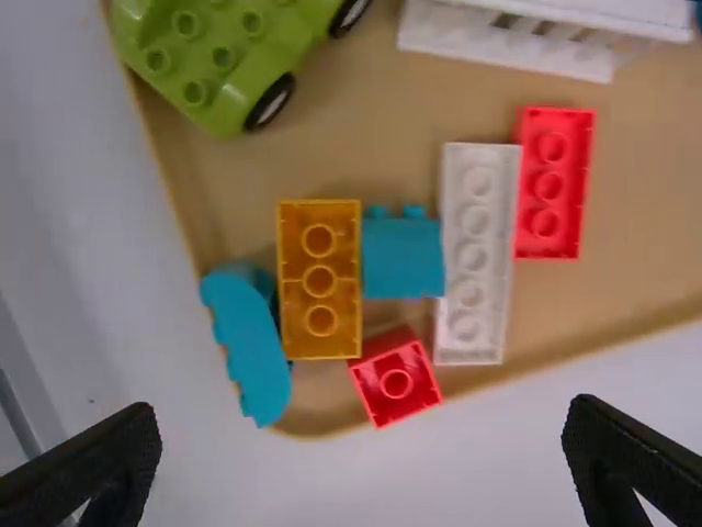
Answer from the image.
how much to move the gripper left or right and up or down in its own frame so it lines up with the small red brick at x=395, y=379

right: 1.5 cm; down: 5.3 cm

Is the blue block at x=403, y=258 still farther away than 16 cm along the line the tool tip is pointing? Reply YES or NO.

NO

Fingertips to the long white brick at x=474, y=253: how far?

about 11.0 cm

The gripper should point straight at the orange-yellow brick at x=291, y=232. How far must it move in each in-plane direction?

left: 2.8 cm; up: 1.1 cm

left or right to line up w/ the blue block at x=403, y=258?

right

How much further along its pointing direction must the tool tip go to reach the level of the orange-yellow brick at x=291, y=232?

about 8.8 cm

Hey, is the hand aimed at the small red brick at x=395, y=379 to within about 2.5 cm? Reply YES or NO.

NO

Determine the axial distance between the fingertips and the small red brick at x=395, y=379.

about 7.6 cm

